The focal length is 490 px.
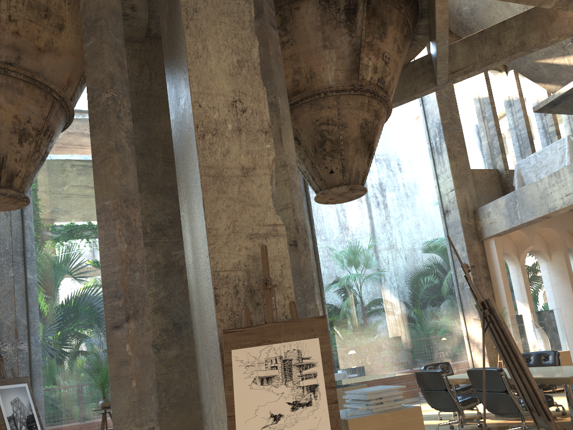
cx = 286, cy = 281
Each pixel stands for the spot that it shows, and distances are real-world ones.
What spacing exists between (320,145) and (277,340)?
15.2ft

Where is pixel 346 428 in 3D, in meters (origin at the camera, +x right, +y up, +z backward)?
(0.51, -1.24, -4.15)

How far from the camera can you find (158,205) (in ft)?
23.4

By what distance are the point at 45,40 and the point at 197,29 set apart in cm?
286

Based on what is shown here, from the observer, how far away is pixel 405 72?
9.09m

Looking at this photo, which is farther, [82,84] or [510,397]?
[82,84]

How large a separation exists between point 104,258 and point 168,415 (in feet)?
9.71

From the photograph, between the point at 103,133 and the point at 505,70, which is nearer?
the point at 103,133

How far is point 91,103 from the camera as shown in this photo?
5.14 meters

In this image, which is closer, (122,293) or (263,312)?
(263,312)

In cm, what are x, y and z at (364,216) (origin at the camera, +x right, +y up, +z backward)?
(822, 691, -5219)

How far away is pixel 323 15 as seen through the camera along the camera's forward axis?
6.60 m

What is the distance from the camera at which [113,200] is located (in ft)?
16.1

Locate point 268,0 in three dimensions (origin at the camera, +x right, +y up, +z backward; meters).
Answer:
(-0.22, 3.43, -6.02)

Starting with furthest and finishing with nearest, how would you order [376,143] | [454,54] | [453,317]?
[453,317] → [454,54] → [376,143]

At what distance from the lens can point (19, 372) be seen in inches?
310

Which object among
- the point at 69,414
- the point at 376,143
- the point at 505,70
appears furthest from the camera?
the point at 69,414

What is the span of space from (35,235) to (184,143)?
130ft

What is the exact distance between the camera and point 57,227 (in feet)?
131

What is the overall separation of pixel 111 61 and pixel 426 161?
179 feet

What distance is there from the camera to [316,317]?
3.21 meters

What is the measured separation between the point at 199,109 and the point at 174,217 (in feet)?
11.6

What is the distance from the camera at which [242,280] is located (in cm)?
365
